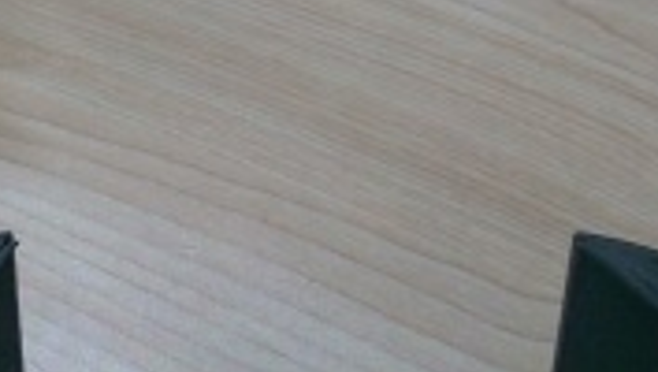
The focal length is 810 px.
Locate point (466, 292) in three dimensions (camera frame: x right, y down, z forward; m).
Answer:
(0.029, 0.023, 0.179)

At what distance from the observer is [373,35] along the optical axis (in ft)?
0.750

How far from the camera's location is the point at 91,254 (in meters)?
0.182

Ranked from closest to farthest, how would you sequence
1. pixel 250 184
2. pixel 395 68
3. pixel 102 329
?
pixel 102 329
pixel 250 184
pixel 395 68

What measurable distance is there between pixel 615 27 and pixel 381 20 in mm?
62

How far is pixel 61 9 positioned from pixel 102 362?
117 mm

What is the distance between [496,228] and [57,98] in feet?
0.386

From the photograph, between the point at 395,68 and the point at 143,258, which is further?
the point at 395,68

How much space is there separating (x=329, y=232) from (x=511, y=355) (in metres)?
0.048

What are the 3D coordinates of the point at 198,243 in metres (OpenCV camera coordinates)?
(-0.030, 0.013, 0.185)

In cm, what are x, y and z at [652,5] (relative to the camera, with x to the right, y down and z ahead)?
(8.7, -4.9, 23.7)

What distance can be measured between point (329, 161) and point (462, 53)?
5.2 cm

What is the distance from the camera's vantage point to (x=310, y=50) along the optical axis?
22.5 cm

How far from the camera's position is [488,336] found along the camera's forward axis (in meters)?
0.173

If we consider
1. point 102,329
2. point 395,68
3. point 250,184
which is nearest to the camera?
point 102,329

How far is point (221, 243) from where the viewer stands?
7.30 inches

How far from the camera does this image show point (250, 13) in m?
0.234

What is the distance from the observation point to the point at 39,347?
0.550 ft

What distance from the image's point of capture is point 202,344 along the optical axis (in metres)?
0.169

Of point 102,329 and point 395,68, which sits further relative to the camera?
point 395,68

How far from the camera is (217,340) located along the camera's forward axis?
17.0 centimetres

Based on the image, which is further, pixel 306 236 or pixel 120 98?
pixel 120 98
